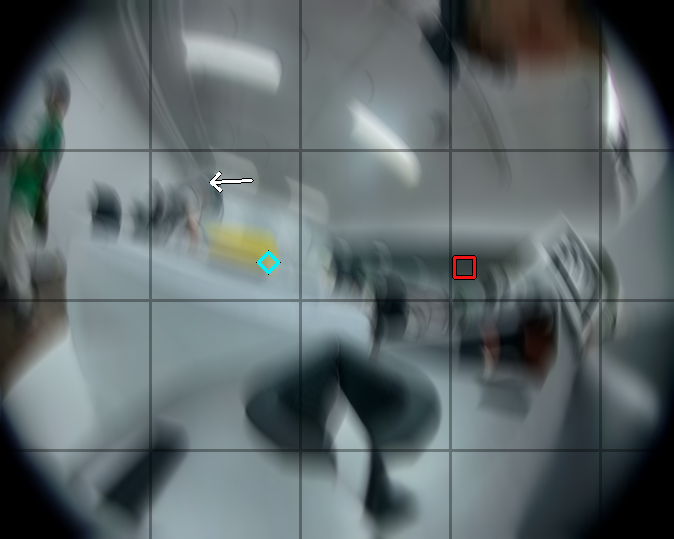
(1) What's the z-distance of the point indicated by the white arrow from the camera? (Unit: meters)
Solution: 3.84 m.
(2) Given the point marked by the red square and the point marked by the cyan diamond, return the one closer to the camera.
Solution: The point marked by the cyan diamond.
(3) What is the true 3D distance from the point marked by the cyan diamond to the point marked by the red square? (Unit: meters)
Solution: 7.71 m.
